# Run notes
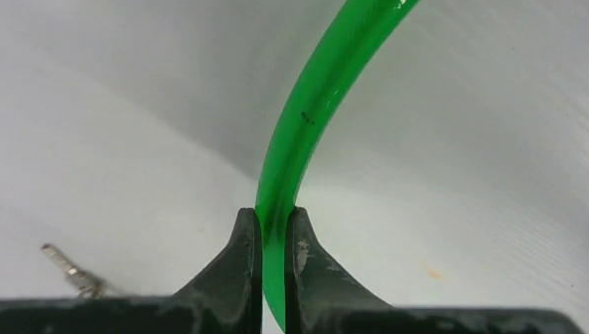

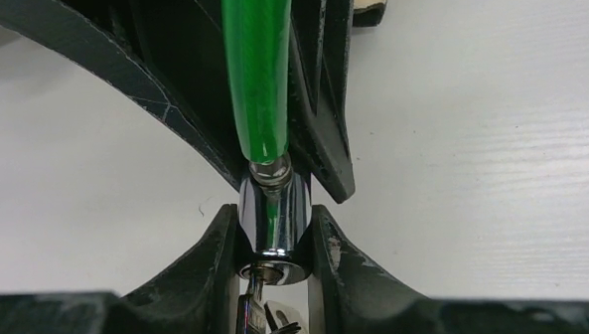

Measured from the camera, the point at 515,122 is 0.280m away.
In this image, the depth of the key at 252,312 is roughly 0.111m.
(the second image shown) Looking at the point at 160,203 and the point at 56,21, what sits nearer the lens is the point at 56,21.
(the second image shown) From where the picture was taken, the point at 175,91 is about 0.112m away.
